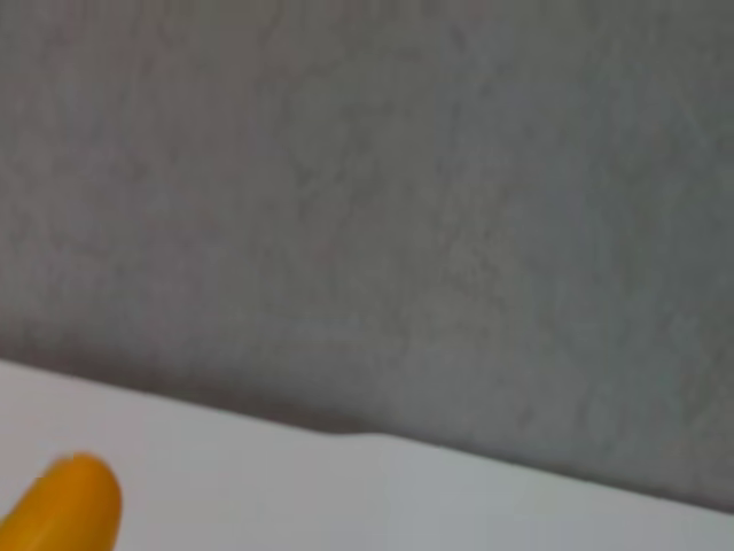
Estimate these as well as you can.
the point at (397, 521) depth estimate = 48.1 cm
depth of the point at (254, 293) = 54.3 cm
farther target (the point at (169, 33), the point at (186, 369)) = The point at (186, 369)
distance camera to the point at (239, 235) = 51.5 cm
